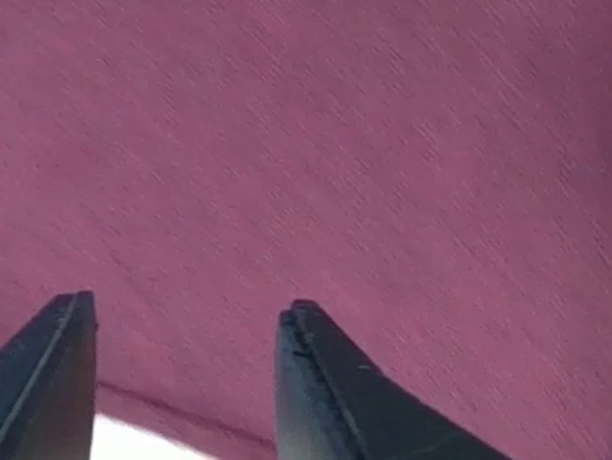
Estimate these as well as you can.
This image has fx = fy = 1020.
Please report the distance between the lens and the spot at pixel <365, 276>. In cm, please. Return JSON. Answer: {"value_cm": 22.7}
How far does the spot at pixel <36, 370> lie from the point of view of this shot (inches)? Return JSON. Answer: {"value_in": 4.3}
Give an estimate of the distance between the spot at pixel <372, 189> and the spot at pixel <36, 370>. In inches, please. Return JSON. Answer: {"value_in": 4.7}
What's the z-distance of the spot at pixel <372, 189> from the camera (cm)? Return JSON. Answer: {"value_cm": 21.8}
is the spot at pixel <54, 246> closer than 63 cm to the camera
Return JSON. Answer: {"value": true}
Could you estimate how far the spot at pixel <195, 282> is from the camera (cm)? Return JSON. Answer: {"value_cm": 25.9}
